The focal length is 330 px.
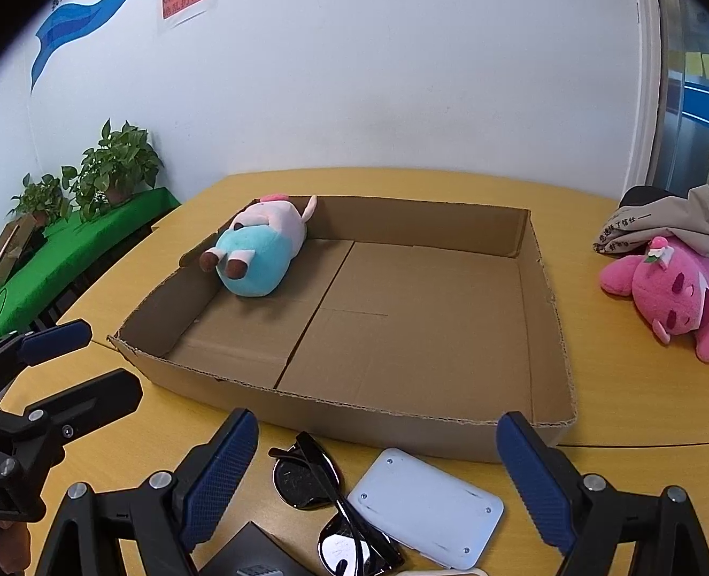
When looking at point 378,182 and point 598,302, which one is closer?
point 598,302

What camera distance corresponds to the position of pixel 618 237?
0.446 metres

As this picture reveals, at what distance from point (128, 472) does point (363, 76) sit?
97.3 cm

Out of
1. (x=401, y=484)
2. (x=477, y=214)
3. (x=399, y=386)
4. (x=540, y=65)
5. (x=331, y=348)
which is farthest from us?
(x=540, y=65)

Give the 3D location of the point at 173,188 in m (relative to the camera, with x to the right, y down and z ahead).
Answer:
(-0.749, -0.425, 1.175)

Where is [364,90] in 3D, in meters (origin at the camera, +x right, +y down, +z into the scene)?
(0.019, -0.556, 0.803)

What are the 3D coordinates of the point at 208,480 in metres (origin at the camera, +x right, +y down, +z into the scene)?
(-0.041, 0.051, 0.072)

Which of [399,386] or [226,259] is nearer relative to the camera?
[399,386]

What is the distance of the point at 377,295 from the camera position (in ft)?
1.385

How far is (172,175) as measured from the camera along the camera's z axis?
3.729 feet

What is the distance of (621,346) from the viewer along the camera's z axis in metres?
0.309

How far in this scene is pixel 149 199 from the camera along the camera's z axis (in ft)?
3.656

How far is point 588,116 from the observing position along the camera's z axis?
64.0cm

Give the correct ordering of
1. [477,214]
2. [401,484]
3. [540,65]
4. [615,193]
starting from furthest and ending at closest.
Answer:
[615,193] → [540,65] → [477,214] → [401,484]

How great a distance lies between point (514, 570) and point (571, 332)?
0.948 ft

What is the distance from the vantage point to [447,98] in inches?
29.63

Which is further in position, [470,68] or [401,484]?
[470,68]

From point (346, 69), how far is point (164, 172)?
2.762ft

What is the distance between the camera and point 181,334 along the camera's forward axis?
39.3 cm

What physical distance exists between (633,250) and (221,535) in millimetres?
714

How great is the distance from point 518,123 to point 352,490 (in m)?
0.909

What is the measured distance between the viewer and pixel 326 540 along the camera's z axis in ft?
0.626

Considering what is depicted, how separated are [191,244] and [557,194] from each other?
0.900 m
